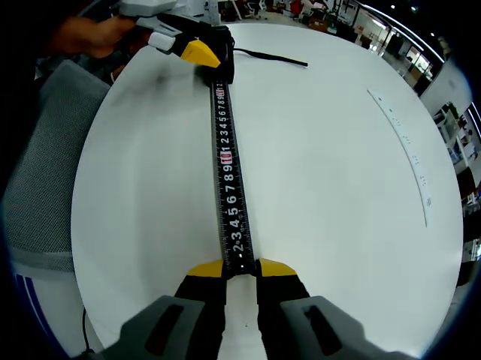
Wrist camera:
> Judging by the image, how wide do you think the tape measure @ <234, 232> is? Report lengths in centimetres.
2.2 cm.
